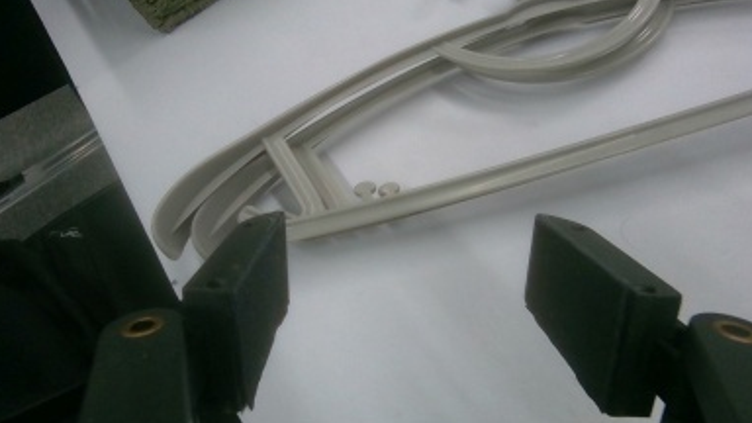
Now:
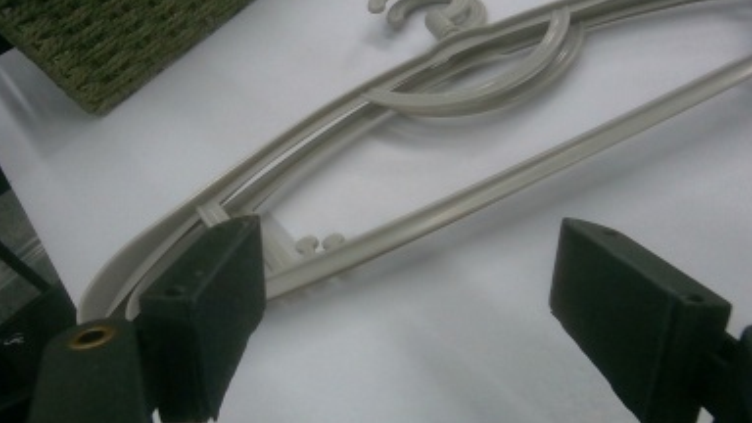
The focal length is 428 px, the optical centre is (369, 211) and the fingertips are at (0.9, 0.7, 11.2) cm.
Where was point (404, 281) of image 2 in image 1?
[449, 236]
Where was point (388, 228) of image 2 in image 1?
[436, 187]
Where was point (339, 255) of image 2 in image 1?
[391, 205]
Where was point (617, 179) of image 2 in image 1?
[675, 168]
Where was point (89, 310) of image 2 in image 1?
[156, 231]
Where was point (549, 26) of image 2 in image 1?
[638, 0]
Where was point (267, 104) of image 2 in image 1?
[332, 44]
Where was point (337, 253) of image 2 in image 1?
[393, 202]
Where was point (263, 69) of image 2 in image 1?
[330, 5]
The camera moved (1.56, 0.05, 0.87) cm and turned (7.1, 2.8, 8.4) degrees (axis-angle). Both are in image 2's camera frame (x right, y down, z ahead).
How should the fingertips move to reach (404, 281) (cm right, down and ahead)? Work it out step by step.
Same point in image 1: (449, 236)
Lens distortion: small
With the camera's turn undone = (449, 236) rotated by (-7.1, -2.8, -8.4) degrees = (435, 279)
Shift in x = 435 − 404 = 31 px
Pixels from centre = 435 − 369 = 66 px
Depth = (focal length × move right − pixels from centre × move ahead) / shift = (428 × 1.56 − 66 × 0.87) / 31 = (667.68 − 57.42) / 31 = 610.26 / 31 = 19.7 cm
Right of the camera = (x − centre x) × depth / focal length = (404 − 369) × 19.7 / 428 = 1.6 cm
Down from the camera = (y − centre y) × depth / focal length = (281 − 211) × 19.7 / 428 = 3.2 cm
Offset = (right, down, depth) − fingertips = (1.6, 3.2, 19.7) − (0.9, 0.7, 11.2) = (0.7, 2.5, 8.5) cm
Between the fingers? no
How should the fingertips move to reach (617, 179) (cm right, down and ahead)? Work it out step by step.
Same point in image 1: (675, 168)
Lens distortion: small, but there's too little parallax to triangulate reliably
Estimated depth ≈ 18.9 cm
Right of the camera = (x − centre x) × depth / focal length = (617 − 369) × 18.9 / 428 = 11.0 cm
Down from the camera = (y − centre y) × depth / focal length = (179 − 211) × 18.9 / 428 = -1.4 cm
Offset = (right, down, depth) − fingertips = (11.0, -1.4, 18.9) − (0.9, 0.7, 11.2) = (10.1, -2.1, 7.7) cm
Between the fingers? no
